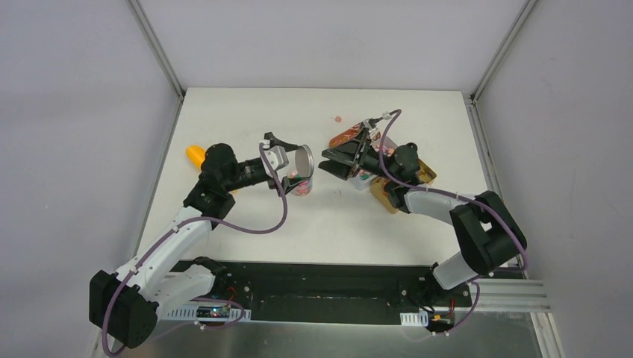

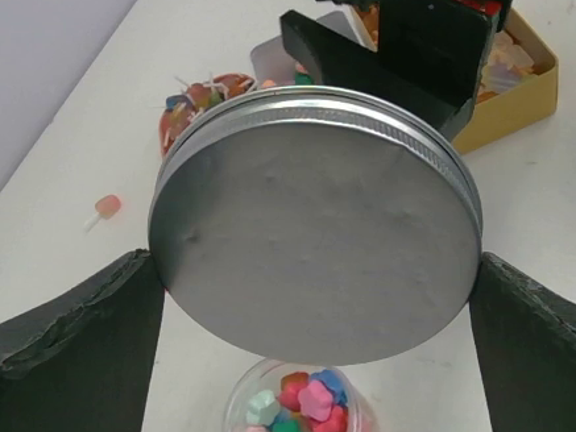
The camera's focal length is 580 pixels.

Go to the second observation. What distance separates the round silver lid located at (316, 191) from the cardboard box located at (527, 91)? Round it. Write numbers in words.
Thirty-five centimetres
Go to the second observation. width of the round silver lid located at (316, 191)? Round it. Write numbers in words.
Eight centimetres
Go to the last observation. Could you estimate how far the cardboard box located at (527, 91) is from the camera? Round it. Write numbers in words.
Forty-three centimetres
